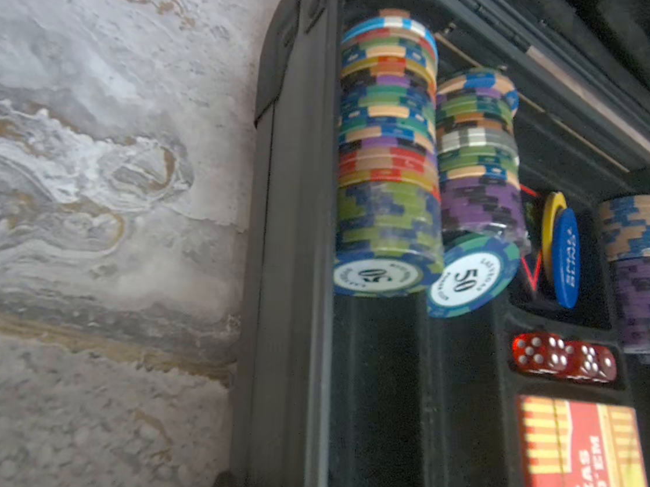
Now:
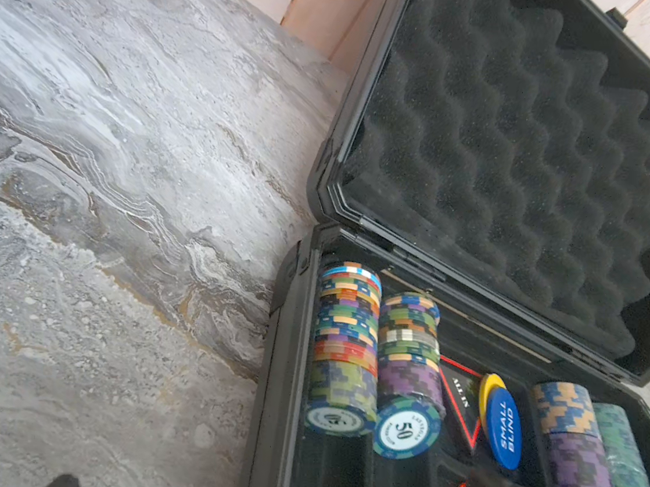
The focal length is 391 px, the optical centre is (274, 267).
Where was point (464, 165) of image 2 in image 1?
out of view
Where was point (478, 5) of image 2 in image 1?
out of view
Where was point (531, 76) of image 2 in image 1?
out of view
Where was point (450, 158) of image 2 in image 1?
out of view
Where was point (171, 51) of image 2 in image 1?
out of view
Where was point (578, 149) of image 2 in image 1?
out of view
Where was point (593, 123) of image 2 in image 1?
out of view
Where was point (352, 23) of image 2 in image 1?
out of view
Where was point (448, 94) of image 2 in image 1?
out of view
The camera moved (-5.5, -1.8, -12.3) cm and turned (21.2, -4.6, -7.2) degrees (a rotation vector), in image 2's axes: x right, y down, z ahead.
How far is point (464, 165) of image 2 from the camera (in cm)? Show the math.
Match in image 1: out of view, so can't triangulate
Depth ≈ 26.3 cm
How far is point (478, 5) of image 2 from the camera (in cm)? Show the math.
Match in image 1: out of view, so can't triangulate
Depth ≈ 25.9 cm
